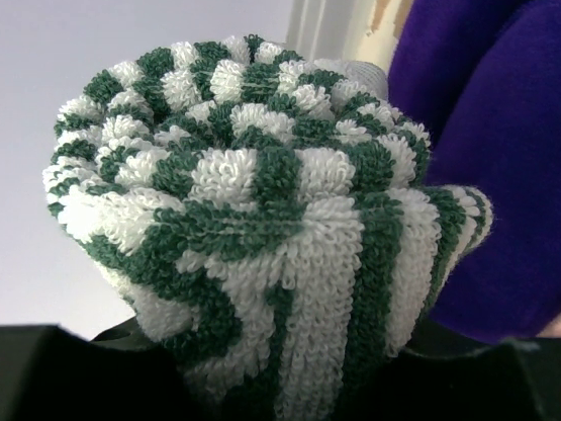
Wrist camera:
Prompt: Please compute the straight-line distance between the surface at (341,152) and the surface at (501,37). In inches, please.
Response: 5.5 inches

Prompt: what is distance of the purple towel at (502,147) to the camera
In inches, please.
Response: 6.1 inches

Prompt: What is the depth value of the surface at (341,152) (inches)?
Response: 2.7 inches

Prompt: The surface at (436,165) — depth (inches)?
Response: 7.4 inches

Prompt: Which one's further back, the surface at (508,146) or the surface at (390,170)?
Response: the surface at (508,146)

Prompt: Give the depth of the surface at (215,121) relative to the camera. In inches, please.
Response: 3.4 inches

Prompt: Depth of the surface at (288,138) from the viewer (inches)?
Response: 3.3 inches

